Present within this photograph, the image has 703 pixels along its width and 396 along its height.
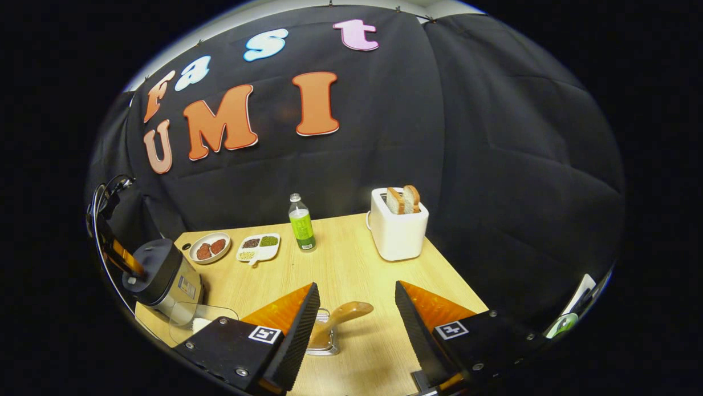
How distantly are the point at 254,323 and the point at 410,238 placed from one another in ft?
1.346

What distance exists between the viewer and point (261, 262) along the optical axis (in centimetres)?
48.8

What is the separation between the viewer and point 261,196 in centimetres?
69.0

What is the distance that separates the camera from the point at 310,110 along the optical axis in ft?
1.904

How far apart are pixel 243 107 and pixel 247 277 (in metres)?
0.663

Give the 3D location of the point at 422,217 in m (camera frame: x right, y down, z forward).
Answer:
(0.169, 0.050, 0.405)

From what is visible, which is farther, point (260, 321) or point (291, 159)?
point (291, 159)

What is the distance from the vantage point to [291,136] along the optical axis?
2.002ft

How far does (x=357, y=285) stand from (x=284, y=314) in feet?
1.150

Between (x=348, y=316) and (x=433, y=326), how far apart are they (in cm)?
14.0

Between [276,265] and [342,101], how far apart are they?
668 mm

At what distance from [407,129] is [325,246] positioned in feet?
1.918

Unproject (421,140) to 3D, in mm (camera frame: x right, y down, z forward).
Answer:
(292, -274, 686)

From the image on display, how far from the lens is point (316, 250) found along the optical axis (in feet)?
1.774

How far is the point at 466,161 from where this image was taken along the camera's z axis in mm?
604

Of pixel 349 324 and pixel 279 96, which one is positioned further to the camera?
pixel 279 96

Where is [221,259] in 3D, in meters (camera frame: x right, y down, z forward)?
(-0.469, 0.244, 0.493)

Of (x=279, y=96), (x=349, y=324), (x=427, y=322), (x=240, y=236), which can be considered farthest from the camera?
(x=240, y=236)

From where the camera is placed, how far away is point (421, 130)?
2.188 feet

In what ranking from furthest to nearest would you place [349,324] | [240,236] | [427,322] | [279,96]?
[240,236] → [279,96] → [349,324] → [427,322]

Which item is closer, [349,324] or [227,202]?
[349,324]

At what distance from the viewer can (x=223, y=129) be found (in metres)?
0.531

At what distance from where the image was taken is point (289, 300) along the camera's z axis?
0.104 m
